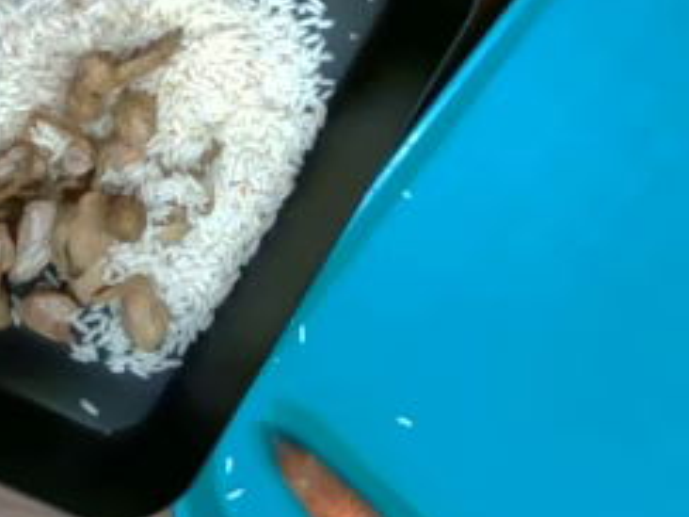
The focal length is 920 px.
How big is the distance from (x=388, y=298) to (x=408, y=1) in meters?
0.088

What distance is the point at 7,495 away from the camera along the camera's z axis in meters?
0.273

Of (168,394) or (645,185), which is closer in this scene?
(168,394)

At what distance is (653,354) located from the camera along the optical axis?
1.048 feet

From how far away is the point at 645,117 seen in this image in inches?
11.79

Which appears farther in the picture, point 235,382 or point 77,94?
point 235,382

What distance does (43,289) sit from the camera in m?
0.258

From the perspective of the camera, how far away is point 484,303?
0.982ft

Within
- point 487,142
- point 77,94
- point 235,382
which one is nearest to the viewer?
point 77,94

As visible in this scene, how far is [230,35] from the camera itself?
0.255m

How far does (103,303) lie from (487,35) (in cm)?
13.2

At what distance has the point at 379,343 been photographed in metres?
0.293

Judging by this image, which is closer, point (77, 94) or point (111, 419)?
point (77, 94)

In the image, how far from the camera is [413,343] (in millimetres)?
296

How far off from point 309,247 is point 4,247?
86 millimetres

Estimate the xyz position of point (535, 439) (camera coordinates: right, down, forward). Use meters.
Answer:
(0.062, 0.060, 0.315)

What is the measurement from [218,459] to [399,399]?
6.1cm

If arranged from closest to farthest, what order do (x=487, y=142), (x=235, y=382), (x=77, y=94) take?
(x=77, y=94) < (x=235, y=382) < (x=487, y=142)

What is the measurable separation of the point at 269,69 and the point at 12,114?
0.238ft

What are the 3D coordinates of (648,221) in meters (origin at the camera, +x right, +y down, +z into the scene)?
(0.093, -0.011, 0.308)

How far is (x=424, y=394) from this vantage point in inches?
11.86

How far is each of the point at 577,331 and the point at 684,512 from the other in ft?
0.271

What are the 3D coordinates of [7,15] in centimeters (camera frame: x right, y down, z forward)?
(-9.1, -6.6, 24.0)
